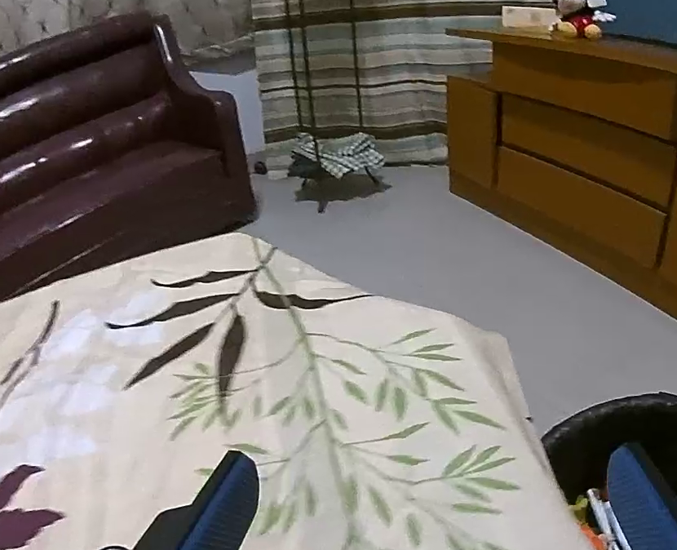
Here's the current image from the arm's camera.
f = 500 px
The point at (x=152, y=189) is it farther from camera than the point at (x=434, y=513)? (Y/N)
Y
Say the depth of the point at (x=484, y=265). (in m)
Maybe 1.50 m.
What's the camera's distance to the point at (x=434, y=213) in m?
It's about 1.86 m away.
What's the depth to the point at (x=620, y=13) in m?
1.43 m, roughly.
